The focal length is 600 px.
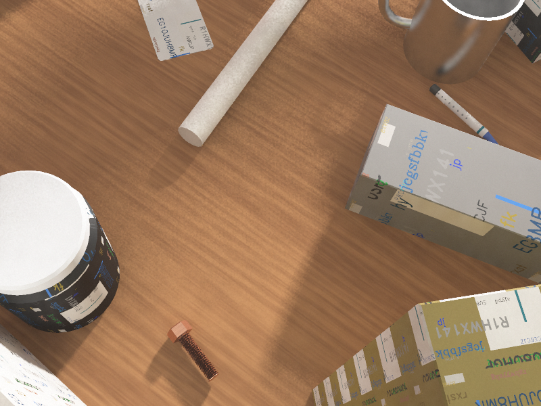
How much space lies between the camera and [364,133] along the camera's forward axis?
0.547m

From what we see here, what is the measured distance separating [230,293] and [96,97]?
217mm

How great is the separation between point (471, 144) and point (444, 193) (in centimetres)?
5.0

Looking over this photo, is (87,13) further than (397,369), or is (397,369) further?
(87,13)

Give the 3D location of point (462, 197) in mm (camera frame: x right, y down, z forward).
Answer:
(144, -4, 454)

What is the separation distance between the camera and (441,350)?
20.0 centimetres

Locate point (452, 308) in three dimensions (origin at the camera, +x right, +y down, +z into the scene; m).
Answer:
(0.062, 0.036, 0.206)

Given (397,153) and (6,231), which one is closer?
(6,231)

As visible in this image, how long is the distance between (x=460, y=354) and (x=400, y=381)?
0.144 feet

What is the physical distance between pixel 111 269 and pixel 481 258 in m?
0.297

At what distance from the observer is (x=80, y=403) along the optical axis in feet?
1.375

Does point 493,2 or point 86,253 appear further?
point 493,2

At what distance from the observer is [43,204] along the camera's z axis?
14.75 inches

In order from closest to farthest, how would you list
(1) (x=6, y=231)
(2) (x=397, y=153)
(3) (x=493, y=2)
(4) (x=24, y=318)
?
(1) (x=6, y=231)
(4) (x=24, y=318)
(2) (x=397, y=153)
(3) (x=493, y=2)

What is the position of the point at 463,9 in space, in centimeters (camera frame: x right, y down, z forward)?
(18.7, -18.7, 58.6)

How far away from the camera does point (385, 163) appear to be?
46.1 cm

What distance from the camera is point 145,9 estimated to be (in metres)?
0.583

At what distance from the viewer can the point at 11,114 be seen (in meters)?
0.529

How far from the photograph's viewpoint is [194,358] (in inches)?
17.65

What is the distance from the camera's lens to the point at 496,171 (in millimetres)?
465

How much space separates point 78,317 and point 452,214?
0.936ft

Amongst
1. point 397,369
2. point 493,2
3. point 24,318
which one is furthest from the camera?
point 493,2

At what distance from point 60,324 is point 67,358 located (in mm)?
37
